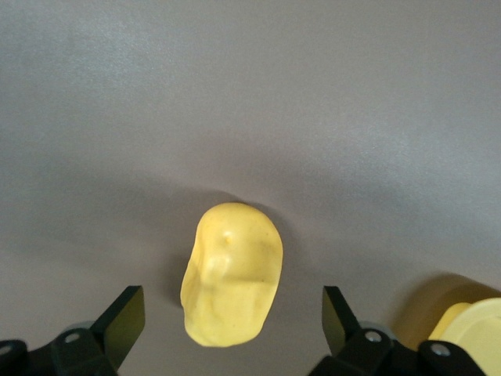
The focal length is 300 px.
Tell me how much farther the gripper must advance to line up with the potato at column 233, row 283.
Estimated 1.6 centimetres.
